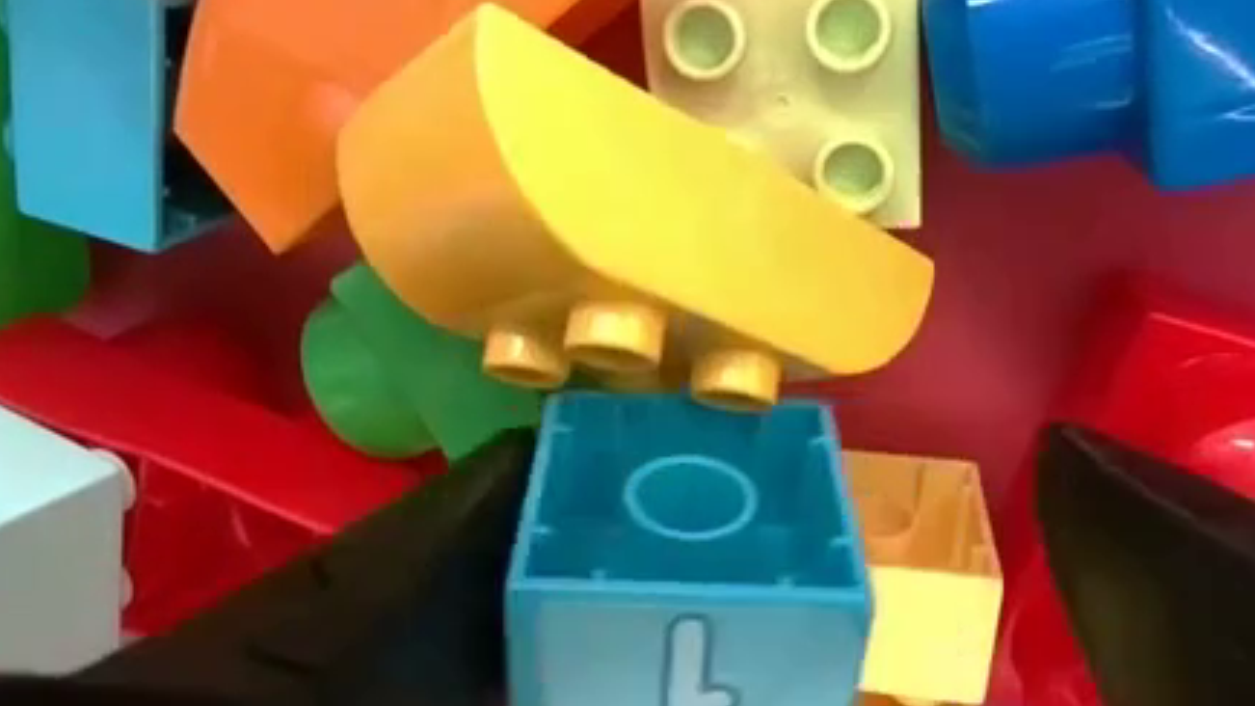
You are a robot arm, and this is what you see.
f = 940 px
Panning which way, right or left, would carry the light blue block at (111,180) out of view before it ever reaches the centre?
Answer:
Right
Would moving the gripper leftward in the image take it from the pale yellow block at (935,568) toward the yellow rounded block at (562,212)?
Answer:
Yes
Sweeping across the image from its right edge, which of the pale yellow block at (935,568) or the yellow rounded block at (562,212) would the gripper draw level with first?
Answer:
The pale yellow block
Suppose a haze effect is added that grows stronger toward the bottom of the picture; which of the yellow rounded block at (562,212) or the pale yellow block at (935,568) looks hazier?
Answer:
The pale yellow block
